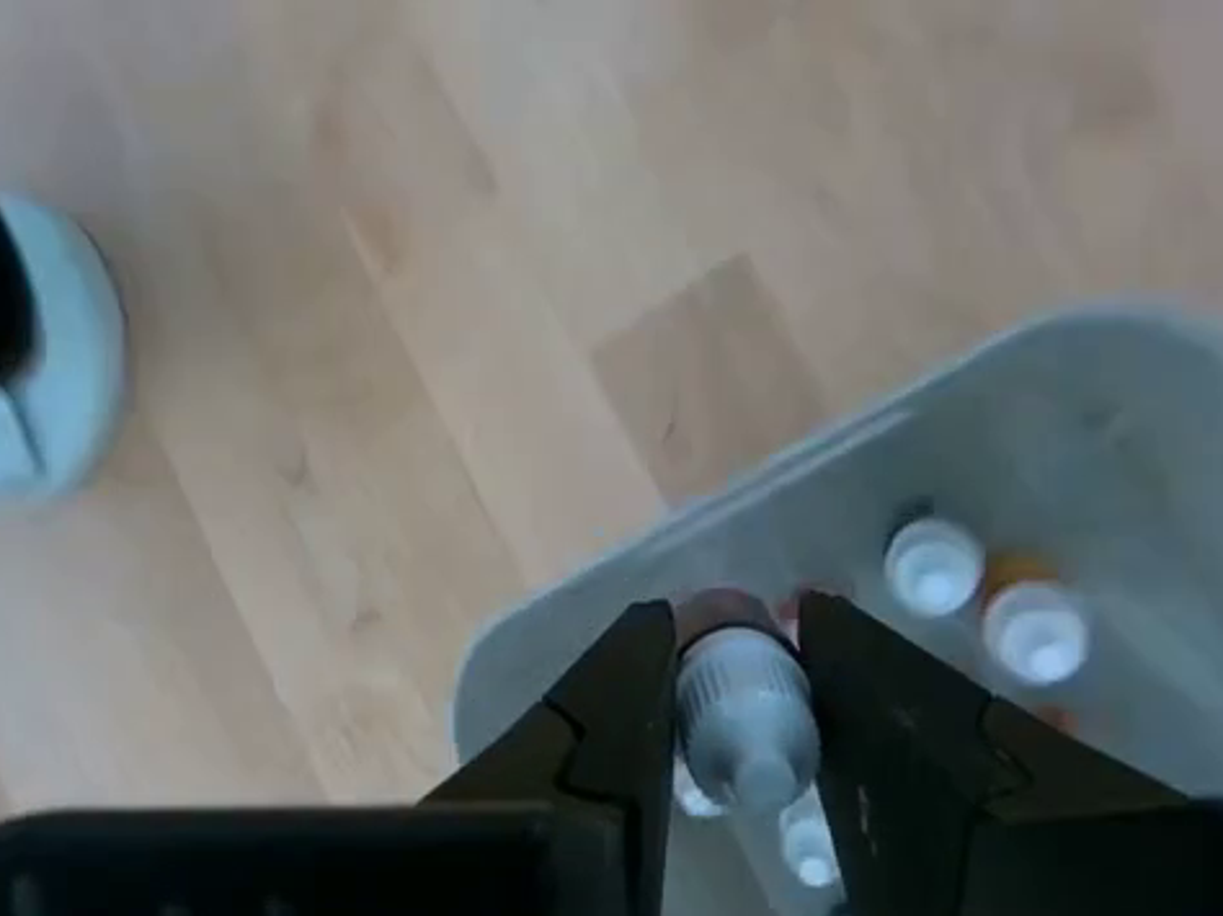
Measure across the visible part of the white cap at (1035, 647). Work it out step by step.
Actual size ~ 2.0 cm
Edge pixels: (1035, 581), (1035, 685)
Size in pixels = 685 - 581 = 104 px
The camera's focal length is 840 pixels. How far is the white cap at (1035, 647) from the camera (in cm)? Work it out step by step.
Distance from the camera = focal length * actual size / size in pixels = 840 * 2.0 / 104 = 16.2 cm
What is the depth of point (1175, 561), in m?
0.180
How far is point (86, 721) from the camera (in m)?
0.285
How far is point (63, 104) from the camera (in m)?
0.277
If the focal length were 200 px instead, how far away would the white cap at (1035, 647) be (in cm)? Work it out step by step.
Distance from the camera = focal length * actual size / size in pixels = 200 * 2.0 / 104 = 3.8 cm
